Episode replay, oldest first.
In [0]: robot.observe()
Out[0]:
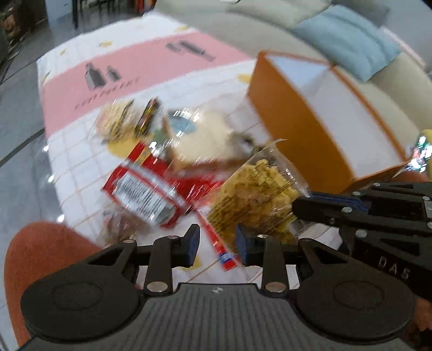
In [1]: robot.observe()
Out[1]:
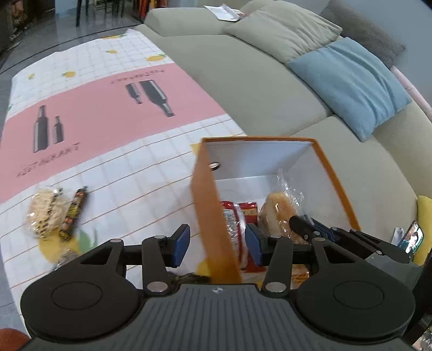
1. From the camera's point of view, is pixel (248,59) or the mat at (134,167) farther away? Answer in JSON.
{"result": "pixel (248,59)"}
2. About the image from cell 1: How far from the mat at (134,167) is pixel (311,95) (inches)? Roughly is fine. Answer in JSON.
{"result_in": 25}
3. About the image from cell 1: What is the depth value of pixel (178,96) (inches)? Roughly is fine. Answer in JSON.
{"result_in": 18}
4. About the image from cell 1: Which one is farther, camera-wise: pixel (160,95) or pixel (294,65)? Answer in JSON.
{"result": "pixel (294,65)"}
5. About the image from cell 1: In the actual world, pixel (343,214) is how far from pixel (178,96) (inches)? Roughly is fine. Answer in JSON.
{"result_in": 17}
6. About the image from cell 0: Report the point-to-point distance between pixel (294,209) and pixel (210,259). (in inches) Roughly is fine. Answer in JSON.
{"result_in": 5}
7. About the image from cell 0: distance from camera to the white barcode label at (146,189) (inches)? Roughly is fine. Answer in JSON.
{"result_in": 9}
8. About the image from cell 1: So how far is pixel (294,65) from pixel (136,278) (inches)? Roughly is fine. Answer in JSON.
{"result_in": 34}
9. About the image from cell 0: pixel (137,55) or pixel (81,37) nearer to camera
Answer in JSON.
{"result": "pixel (137,55)"}
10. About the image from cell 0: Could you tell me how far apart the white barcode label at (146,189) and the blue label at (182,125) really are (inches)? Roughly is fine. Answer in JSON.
{"result_in": 4}
